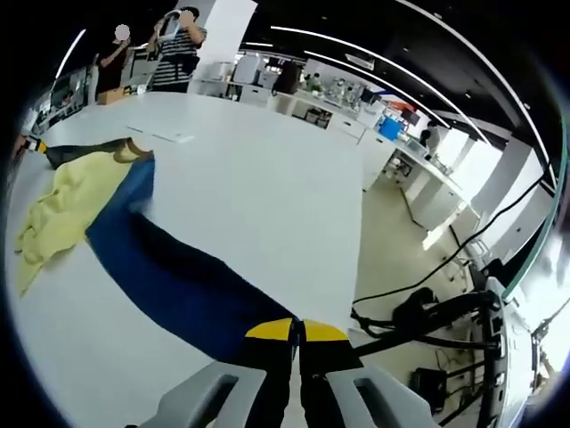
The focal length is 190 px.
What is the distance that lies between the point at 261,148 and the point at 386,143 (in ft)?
6.207

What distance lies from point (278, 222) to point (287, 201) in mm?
56

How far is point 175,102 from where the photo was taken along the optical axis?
0.609 meters

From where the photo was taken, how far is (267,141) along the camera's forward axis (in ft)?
1.564

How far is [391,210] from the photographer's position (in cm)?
222.6

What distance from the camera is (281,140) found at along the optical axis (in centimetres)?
51.3

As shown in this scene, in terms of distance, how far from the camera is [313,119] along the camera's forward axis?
13.310 ft

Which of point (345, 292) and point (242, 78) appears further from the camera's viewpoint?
point (242, 78)

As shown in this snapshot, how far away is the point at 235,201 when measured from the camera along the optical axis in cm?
27.4

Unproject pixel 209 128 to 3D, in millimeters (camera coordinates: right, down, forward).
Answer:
(-238, -296, 448)

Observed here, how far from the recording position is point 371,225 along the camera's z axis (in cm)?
182.4

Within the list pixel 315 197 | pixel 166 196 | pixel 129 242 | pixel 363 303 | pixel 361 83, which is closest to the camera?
pixel 129 242

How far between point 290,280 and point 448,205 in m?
2.650

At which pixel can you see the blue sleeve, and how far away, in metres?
(169,272), 0.161 metres

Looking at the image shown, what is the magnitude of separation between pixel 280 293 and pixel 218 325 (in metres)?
0.076

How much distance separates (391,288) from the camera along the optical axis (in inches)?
51.88

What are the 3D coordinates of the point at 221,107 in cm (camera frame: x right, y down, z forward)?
(-30.9, -54.2, 65.2)

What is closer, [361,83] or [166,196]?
[166,196]
